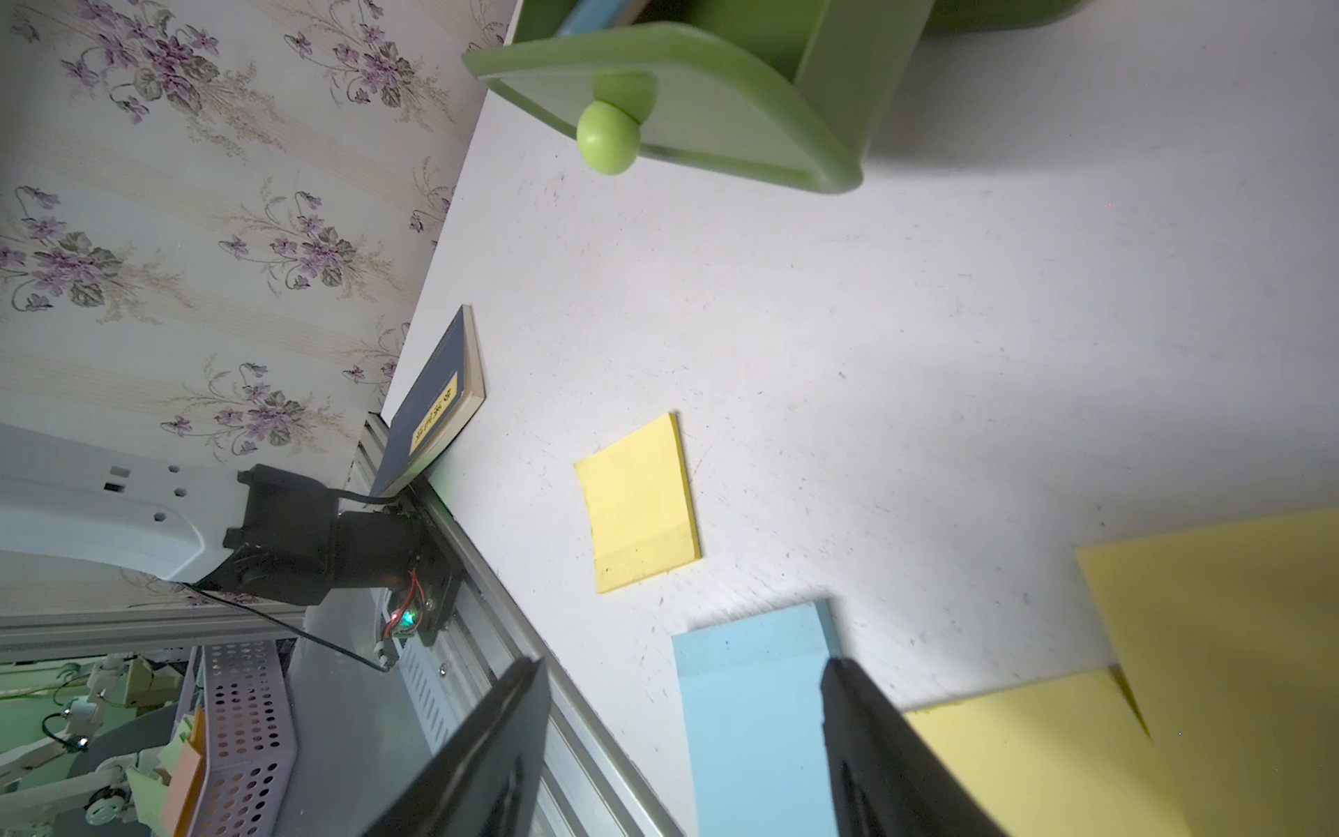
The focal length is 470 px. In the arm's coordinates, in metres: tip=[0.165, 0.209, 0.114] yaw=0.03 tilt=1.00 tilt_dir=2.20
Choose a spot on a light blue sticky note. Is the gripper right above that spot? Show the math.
Light blue sticky note: at (750, 664)
Going straight down, the gripper lands at: (872, 636)
Error right in the picture ≈ -0.046 m
Error up in the picture ≈ -0.013 m
Picture right, in the arm's axes = (cos(yaw), sin(yaw)) = (cos(0.03), sin(0.03)) = (1.000, 0.030)
Picture up, in the arm's axes = (-sin(yaw), cos(yaw)) = (-0.030, 1.000)
Move = error right × picture right + error up × picture up = -0.046 × (1.000, 0.030) + (-0.013) × (-0.030, 1.000) = (-0.046, -0.014) m
New position = tip + move = (0.165, 0.209) + (-0.046, -0.014) = (0.119, 0.195) m
Distance to move = √((-0.046)² + (-0.014)²) = 0.048 m
Lined up (within 0.02 m)? 0.048 ≥ 0.02, so no
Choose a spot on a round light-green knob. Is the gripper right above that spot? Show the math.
Round light-green knob: at (607, 129)
Going straight down, the gripper lands at: (872, 636)
Error right in the picture ≈ -0.037 m
Error up in the picture ≈ 0.162 m
Picture right, in the arm's axes = (cos(yaw), sin(yaw)) = (cos(0.03), sin(0.03)) = (1.000, 0.030)
Picture up, in the arm's axes = (-sin(yaw), cos(yaw)) = (-0.030, 1.000)
Move = error right × picture right + error up × picture up = -0.037 × (1.000, 0.030) + 0.162 × (-0.030, 1.000) = (-0.042, 0.161) m
New position = tip + move = (0.165, 0.209) + (-0.042, 0.161) = (0.123, 0.370) m
Distance to move = √((-0.042)² + 0.161²) = 0.166 m
Lined up (within 0.02 m)? 0.166 ≥ 0.02, so no
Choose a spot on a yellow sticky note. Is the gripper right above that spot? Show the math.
Yellow sticky note: at (634, 478)
Going straight down, the gripper lands at: (872, 636)
Error right in the picture ≈ -0.124 m
Error up in the picture ≈ 0.069 m
Picture right, in the arm's axes = (cos(yaw), sin(yaw)) = (cos(0.03), sin(0.03)) = (1.000, 0.030)
Picture up, in the arm's axes = (-sin(yaw), cos(yaw)) = (-0.030, 1.000)
Move = error right × picture right + error up × picture up = -0.124 × (1.000, 0.030) + 0.069 × (-0.030, 1.000) = (-0.126, 0.065) m
New position = tip + move = (0.165, 0.209) + (-0.126, 0.065) = (0.039, 0.274) m
Distance to move = √((-0.126)² + 0.065²) = 0.142 m
Lined up (within 0.02 m)? 0.142 ≥ 0.02, so no
